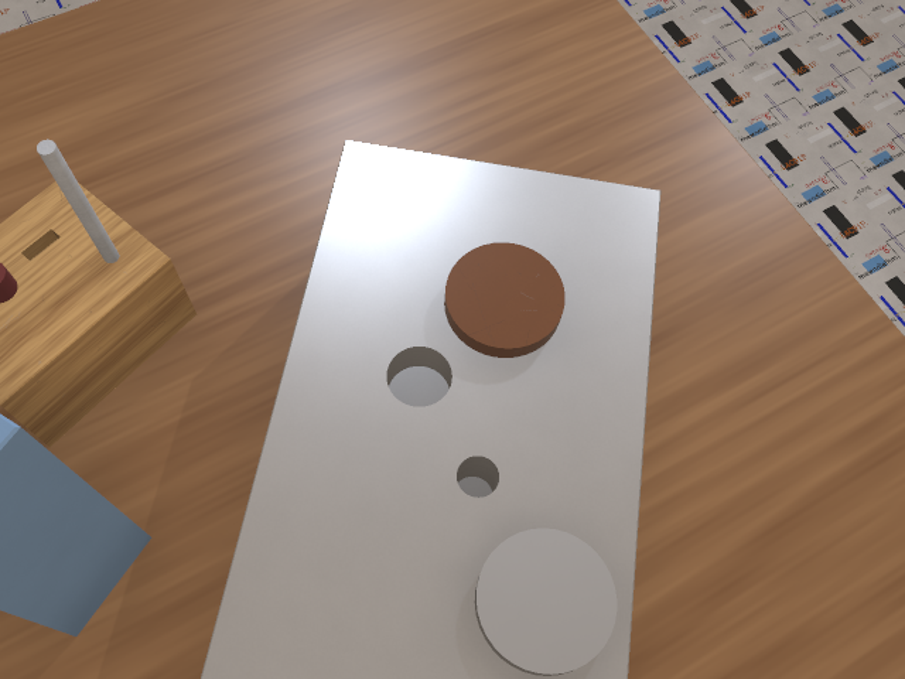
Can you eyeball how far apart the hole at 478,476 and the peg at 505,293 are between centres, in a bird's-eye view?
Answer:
6.5 cm
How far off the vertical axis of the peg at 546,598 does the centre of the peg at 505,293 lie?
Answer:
10.4 cm
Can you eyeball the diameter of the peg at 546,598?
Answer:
4.3 cm
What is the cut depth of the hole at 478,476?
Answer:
2.4 cm
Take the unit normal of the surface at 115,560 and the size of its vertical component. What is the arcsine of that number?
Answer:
0°
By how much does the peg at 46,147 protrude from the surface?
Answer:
6.7 cm
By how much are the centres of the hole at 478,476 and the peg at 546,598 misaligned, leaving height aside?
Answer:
4.4 cm
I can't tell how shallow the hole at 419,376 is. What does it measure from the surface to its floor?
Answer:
1.7 cm
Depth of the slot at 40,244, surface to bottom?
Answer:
0.7 cm
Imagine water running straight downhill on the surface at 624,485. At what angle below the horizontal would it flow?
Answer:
0°
